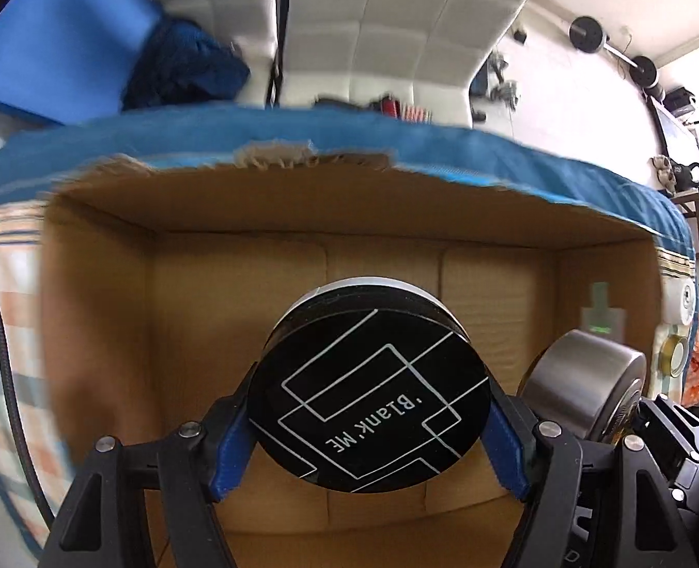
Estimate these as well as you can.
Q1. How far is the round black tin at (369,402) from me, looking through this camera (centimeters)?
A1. 8.8 cm

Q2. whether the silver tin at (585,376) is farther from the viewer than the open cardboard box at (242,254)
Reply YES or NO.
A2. NO

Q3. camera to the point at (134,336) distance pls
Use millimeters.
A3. 155 mm

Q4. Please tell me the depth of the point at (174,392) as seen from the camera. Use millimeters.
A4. 188 mm

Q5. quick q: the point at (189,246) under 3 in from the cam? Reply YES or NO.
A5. NO

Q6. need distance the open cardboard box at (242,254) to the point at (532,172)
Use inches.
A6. 9.8 in

